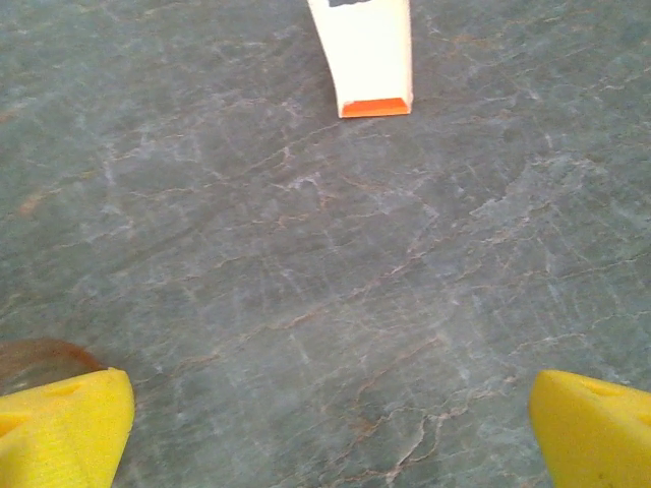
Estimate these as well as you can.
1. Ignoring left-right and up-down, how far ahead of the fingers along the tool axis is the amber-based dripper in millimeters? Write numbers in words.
one hundred nineteen millimetres
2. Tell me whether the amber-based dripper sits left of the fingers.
yes
